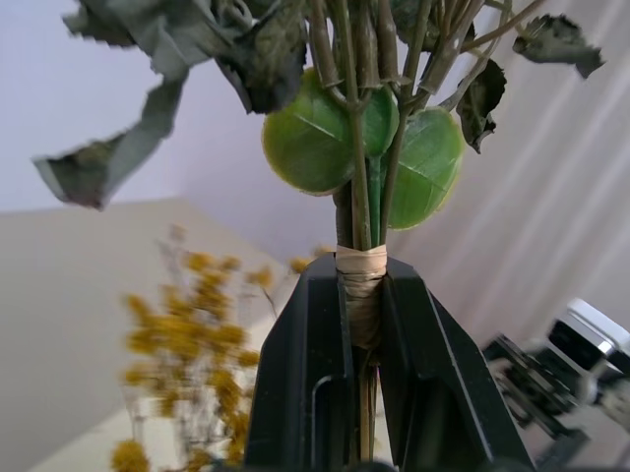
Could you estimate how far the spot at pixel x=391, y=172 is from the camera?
roughly 8.1 cm
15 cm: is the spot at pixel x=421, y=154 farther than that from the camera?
no
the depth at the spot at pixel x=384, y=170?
roughly 8.2 cm
